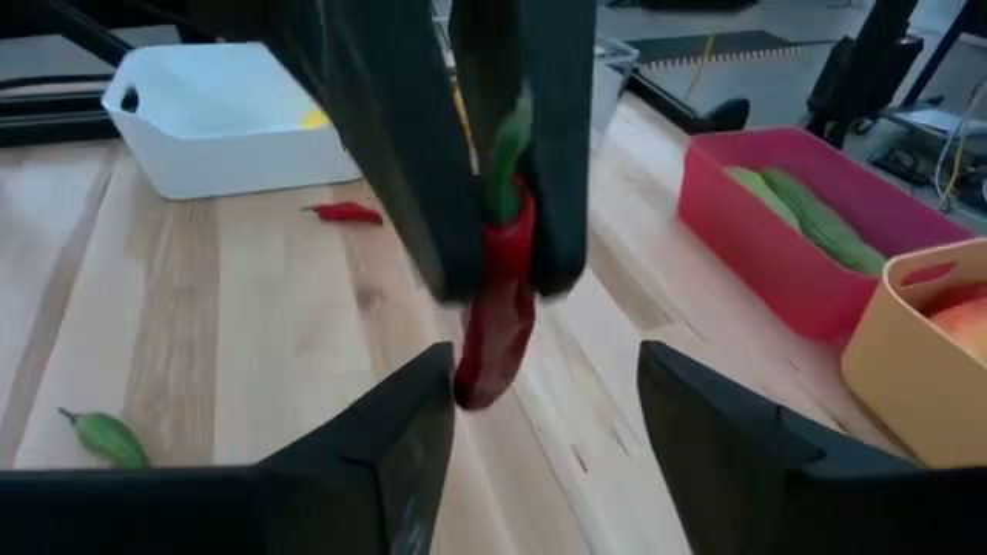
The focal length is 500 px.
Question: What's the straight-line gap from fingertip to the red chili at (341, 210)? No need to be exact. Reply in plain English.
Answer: Distance is 337 mm.

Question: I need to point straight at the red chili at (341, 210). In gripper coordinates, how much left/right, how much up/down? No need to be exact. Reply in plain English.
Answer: Move the gripper 139 mm left and 32 mm down.

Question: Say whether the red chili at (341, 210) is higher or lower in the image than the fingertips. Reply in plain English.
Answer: The red chili at (341, 210) is higher in the image.

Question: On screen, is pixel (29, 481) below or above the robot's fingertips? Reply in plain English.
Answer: In the shot, pixel (29, 481) is below the robot's fingertips.

